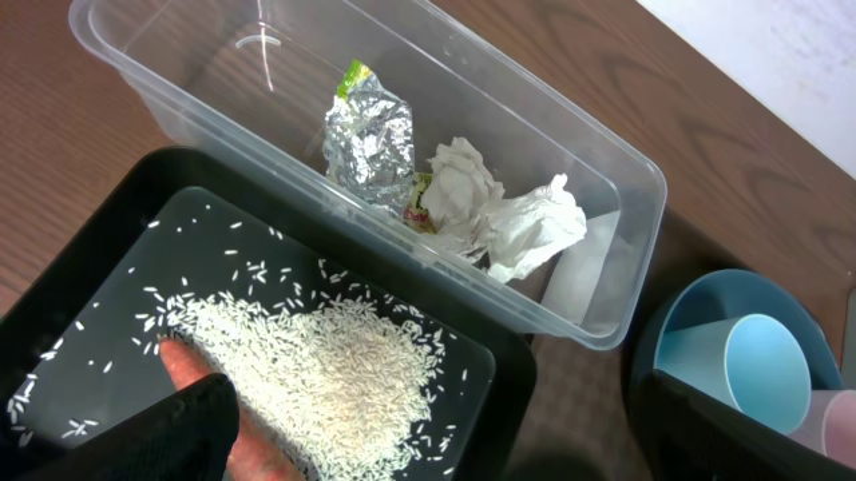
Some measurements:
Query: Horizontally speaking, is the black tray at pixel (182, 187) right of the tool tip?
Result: No.
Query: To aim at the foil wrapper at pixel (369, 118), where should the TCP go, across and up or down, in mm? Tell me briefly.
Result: Just 40 mm to the left and 19 mm up.
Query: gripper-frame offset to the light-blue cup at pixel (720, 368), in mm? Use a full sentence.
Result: Go 185 mm to the right, 122 mm down and 141 mm forward.
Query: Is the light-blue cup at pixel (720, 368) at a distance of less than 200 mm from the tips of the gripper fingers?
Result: No.
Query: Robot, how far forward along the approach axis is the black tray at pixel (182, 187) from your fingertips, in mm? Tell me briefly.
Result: Roughly 187 mm.
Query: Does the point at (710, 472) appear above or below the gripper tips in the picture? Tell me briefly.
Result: In the picture, the point at (710, 472) is below the gripper tips.
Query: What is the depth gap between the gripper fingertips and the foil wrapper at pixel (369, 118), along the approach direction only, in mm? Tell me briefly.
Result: About 221 mm, forward only.
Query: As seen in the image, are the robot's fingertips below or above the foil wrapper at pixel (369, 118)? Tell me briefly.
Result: The robot's fingertips appear below the foil wrapper at pixel (369, 118) in the image.
